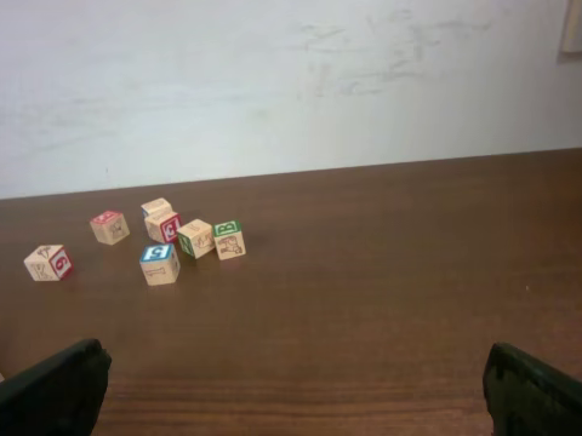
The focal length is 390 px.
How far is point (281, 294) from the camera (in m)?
0.375
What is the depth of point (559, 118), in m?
0.565
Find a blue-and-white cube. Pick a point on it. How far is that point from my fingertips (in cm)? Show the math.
Where the fingertips would meet: at (292, 360), depth ≈ 9.5 cm
Blue-and-white cube: at (160, 267), depth ≈ 39.9 cm
Ahead = object depth - fingertip depth = 39.9 - 9.5 = 30.4 cm
Right of the fingertips ≈ -13.5 cm
Down from the fingertips ≈ 1.7 cm
Total distance = √(ahead² + right² + down²) = √(30.4² + (-13.5)² + 1.7²) = 33.3 cm
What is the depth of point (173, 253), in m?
0.413
